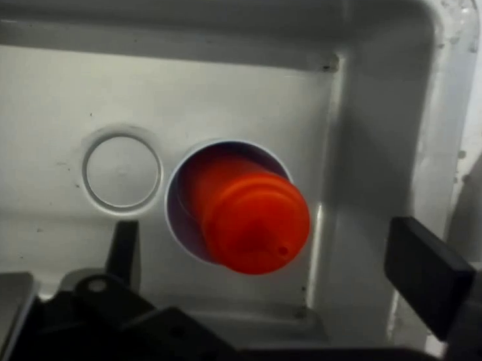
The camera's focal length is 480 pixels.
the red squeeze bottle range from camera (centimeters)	14.9
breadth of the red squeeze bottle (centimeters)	3.3
